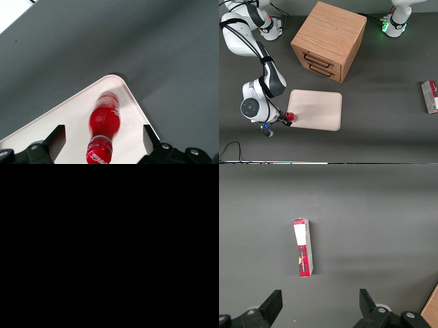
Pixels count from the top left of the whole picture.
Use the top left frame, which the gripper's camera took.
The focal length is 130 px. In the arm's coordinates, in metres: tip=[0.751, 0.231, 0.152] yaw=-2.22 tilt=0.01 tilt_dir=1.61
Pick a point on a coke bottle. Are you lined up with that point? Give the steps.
Coke bottle: at (104, 125)
Where the gripper would land: (104, 116)
Error right in the picture ~ 0.000 m
Error up in the picture ~ -0.008 m
Picture right, in the arm's axes = (cos(yaw), sin(yaw)) = (cos(-2.22), sin(-2.22)) = (-0.605, -0.797)
Picture up, in the arm's axes = (-sin(yaw), cos(yaw)) = (0.797, -0.605)
Move = error right * picture right + error up * picture up = 0.000 * (-0.605, -0.797) + (-0.008) * (0.797, -0.605) = (-0.006, 0.005) m
Target = tip + move = (0.751, 0.231) + (-0.006, 0.005) = (0.745, 0.236) m
Distance to move = sqrt((-0.006)**2 + 0.005**2) = 0.008 m
Lined up (within 0.02 m)? 0.008 < 0.02, so yes
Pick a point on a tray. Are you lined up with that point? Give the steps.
Tray: at (76, 129)
Where the gripper would land: (104, 116)
Error right in the picture ~ -0.081 m
Error up in the picture ~ -0.087 m
Picture right, in the arm's axes = (cos(yaw), sin(yaw)) = (cos(-2.22), sin(-2.22)) = (-0.605, -0.797)
Picture up, in the arm's axes = (-sin(yaw), cos(yaw)) = (0.797, -0.605)
Move = error right * picture right + error up * picture up = -0.081 * (-0.605, -0.797) + (-0.087) * (0.797, -0.605) = (-0.020, 0.117) m
Target = tip + move = (0.751, 0.231) + (-0.020, 0.117) = (0.731, 0.348) m
Distance to move = sqrt((-0.020)**2 + 0.117**2) = 0.119 m
Lined up (within 0.02 m)? 0.119 >= 0.02, so no
